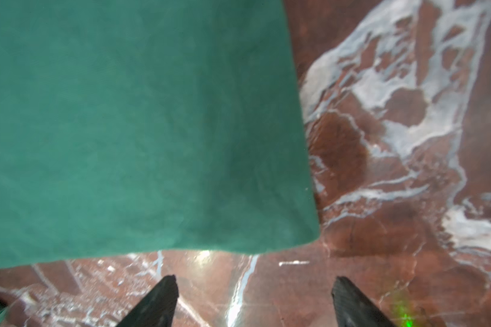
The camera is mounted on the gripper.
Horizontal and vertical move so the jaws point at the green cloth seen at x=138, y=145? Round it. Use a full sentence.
The in-plane displacement between the gripper axis and the green cloth seen at x=138, y=145 amounts to 5 centimetres to the left and 5 centimetres up.
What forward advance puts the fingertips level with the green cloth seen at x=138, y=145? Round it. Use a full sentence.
The approach depth from the fingertips to the green cloth seen at x=138, y=145 is about 3 centimetres.
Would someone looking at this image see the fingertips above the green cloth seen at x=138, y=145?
No.
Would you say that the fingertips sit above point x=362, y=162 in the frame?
No.
